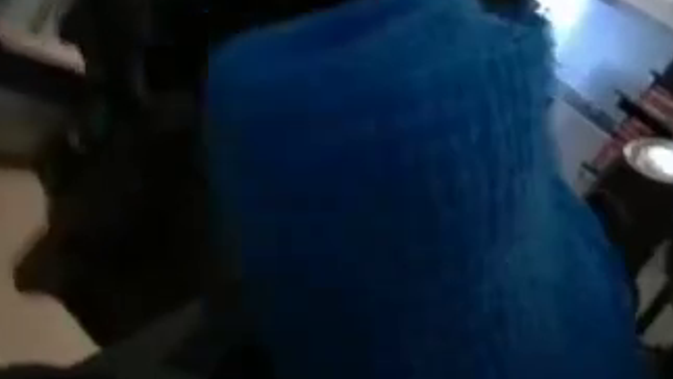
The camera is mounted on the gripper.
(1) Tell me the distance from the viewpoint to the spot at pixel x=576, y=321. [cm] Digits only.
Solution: 7.2
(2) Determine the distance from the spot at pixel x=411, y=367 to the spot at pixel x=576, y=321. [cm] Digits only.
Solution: 1.9
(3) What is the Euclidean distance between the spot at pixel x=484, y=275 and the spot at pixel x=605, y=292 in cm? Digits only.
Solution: 1.7
